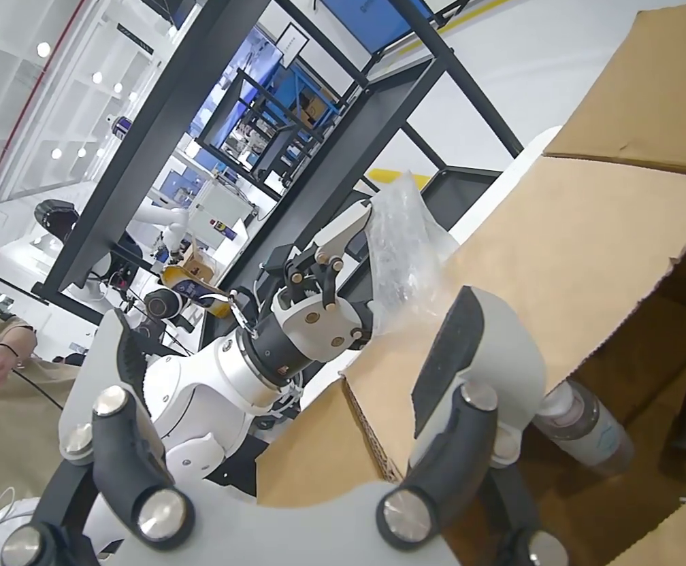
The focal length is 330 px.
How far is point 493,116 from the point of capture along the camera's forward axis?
25.84 inches

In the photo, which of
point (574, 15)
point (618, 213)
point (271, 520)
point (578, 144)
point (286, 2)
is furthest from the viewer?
point (574, 15)

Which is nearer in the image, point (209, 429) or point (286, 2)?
point (209, 429)

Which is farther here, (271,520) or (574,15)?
(574,15)

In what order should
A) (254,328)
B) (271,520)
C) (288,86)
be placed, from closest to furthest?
(271,520), (254,328), (288,86)

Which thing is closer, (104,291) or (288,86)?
(104,291)

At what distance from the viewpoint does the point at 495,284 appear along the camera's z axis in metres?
0.221

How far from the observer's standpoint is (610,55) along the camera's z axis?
4.281 feet

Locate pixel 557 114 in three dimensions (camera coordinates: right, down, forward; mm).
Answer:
(852, -663, 1351)

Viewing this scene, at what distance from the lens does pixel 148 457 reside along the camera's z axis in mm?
66

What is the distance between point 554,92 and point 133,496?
1.862m

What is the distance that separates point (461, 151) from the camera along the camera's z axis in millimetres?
1679

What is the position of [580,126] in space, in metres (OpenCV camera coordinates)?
(0.161, -0.105, 0.231)

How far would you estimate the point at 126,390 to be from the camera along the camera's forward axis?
75 millimetres

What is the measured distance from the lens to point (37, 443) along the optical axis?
1.591 feet

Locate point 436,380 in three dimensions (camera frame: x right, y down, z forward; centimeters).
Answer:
(2.5, 2.7, 9.4)

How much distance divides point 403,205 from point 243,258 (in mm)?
738

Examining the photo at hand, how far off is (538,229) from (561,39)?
6.623 feet

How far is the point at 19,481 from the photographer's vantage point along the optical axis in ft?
1.466

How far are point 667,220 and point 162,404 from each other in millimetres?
339

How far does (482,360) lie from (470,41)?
2.975 metres

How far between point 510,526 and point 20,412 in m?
0.738

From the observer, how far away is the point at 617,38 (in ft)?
4.339
